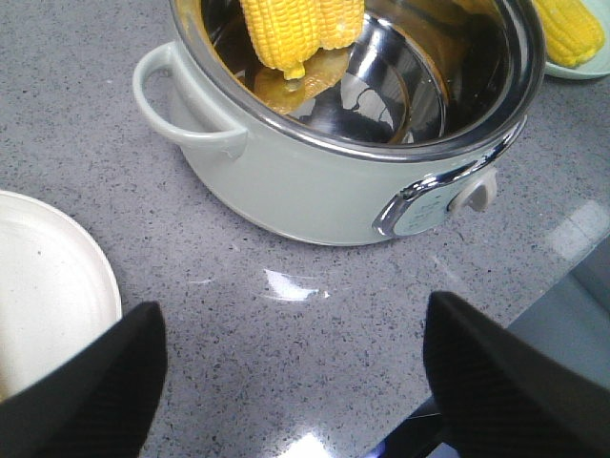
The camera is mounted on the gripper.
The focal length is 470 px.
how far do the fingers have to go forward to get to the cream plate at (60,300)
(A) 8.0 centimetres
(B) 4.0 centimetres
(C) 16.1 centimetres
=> (C) 16.1 centimetres
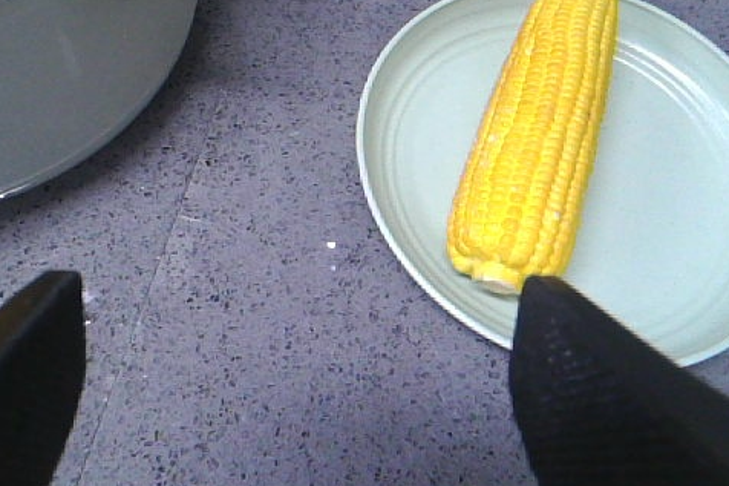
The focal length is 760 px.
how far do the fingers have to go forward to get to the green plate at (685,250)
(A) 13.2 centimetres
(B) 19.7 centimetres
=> (B) 19.7 centimetres
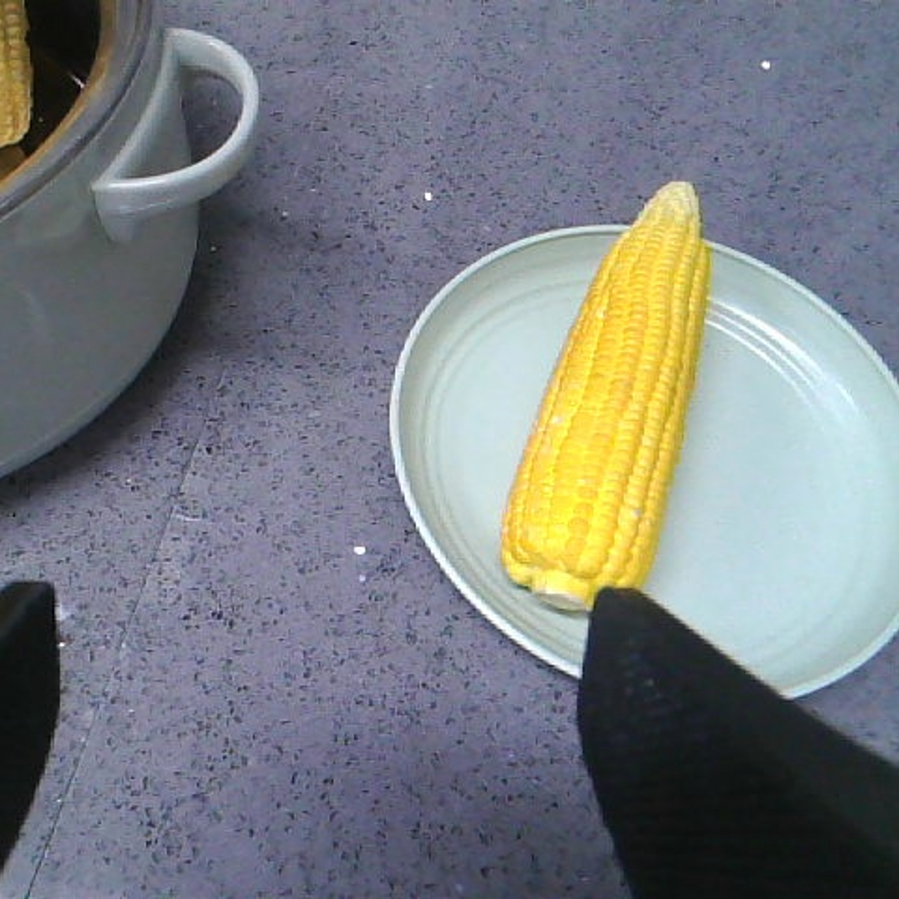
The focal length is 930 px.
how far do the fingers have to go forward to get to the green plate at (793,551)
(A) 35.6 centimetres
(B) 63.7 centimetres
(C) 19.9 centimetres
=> (C) 19.9 centimetres
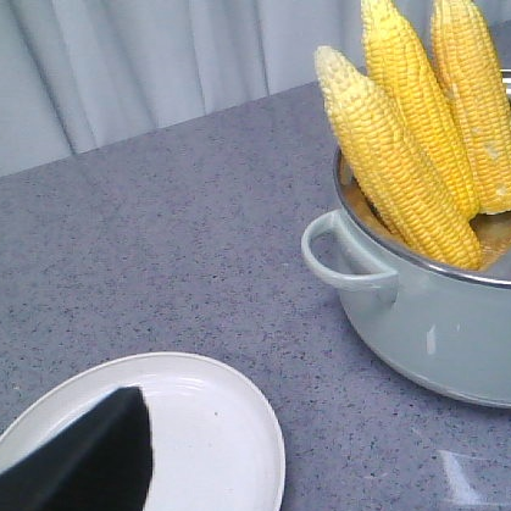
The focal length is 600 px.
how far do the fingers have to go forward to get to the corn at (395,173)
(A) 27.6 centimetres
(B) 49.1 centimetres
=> (A) 27.6 centimetres
